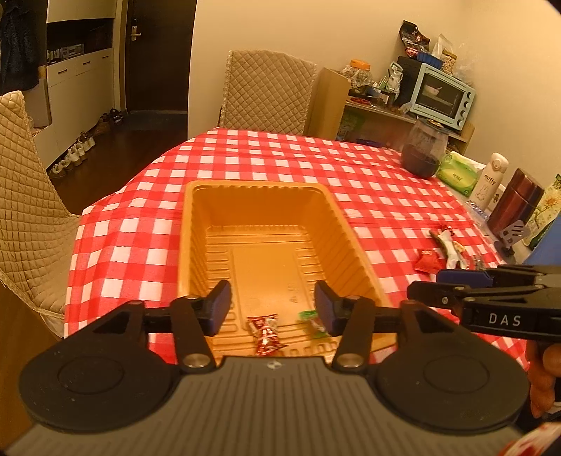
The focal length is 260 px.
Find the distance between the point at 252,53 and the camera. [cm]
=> 102.7 cm
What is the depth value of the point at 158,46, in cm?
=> 224.7 cm
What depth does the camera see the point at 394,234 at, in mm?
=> 452 mm
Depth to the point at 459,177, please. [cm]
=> 67.4 cm
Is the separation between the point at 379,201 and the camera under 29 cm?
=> No
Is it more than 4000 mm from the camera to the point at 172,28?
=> No
